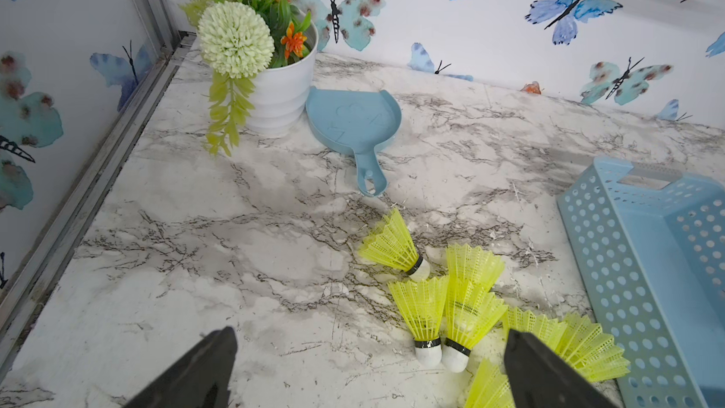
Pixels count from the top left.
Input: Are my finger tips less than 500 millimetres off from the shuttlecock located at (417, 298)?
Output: yes
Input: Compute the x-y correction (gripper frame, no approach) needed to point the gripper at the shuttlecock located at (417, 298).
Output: right by 49 millimetres; down by 140 millimetres
